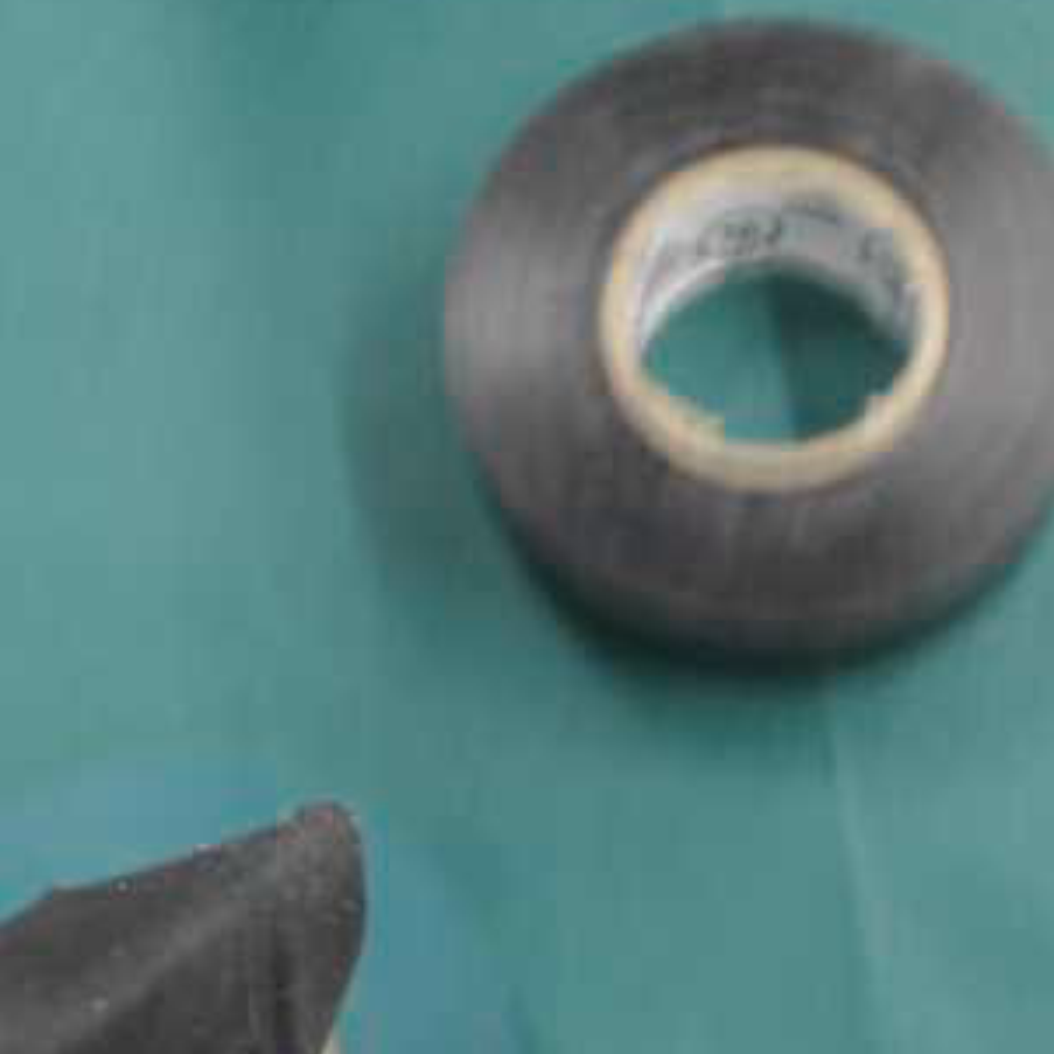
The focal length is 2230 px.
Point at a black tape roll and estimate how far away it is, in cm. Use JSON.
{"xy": [730, 148], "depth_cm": 23.3}
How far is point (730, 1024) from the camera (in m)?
0.231
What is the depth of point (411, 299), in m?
0.254
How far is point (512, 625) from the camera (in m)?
0.243
